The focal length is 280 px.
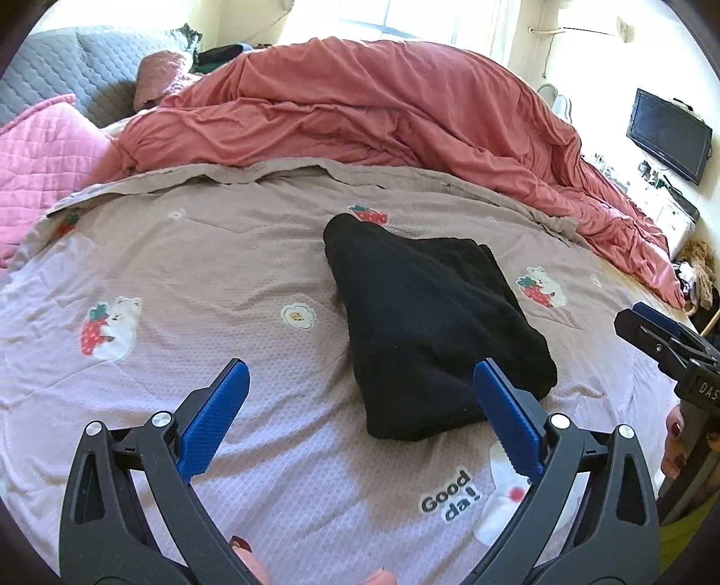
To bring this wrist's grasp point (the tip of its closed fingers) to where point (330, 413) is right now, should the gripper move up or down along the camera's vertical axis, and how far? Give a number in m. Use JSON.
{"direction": "down", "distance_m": 0.062}

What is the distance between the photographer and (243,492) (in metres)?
0.14

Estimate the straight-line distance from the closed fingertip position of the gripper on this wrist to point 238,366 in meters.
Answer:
0.06

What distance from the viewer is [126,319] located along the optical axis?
219 millimetres

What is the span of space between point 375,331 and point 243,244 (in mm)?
228

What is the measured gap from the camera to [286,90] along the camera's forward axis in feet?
1.53

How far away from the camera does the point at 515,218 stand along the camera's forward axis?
0.54m

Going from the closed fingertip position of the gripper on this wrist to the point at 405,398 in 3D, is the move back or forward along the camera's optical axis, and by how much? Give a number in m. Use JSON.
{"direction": "forward", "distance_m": 0.042}

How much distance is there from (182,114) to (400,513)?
0.73m

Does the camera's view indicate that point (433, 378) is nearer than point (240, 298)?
Yes

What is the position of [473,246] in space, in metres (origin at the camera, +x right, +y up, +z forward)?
(0.143, 0.052, 0.326)

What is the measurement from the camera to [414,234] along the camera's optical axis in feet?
1.34

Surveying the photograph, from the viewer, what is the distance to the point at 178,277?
27.7 cm

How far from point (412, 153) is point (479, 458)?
61.8 centimetres

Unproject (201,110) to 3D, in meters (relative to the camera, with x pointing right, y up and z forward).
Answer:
(-0.351, 0.394, 0.449)

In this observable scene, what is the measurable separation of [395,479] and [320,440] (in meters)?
0.06

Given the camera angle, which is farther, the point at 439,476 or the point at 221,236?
the point at 221,236

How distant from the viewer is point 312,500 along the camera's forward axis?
142 millimetres

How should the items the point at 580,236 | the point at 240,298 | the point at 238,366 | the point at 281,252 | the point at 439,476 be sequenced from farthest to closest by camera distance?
the point at 580,236
the point at 281,252
the point at 240,298
the point at 439,476
the point at 238,366

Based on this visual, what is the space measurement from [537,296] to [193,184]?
2.004ft

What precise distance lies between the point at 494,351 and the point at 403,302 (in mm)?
92

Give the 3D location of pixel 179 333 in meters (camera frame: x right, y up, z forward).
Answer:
(-0.175, -0.044, 0.226)

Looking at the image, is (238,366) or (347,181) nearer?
(238,366)

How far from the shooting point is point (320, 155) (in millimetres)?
538

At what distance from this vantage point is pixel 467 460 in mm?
177

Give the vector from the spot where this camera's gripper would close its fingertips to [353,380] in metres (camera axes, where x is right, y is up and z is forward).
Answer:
(-0.005, -0.043, 0.093)

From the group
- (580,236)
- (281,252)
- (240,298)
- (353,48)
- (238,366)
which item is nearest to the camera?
(238,366)
